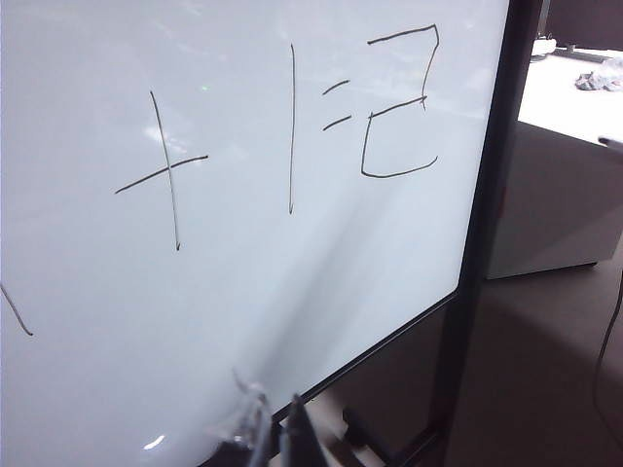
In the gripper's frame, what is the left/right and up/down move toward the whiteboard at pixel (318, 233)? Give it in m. You'd move 0.006 metres to the right and 0.111 metres down.
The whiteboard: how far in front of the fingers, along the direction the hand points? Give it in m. About 0.280 metres.
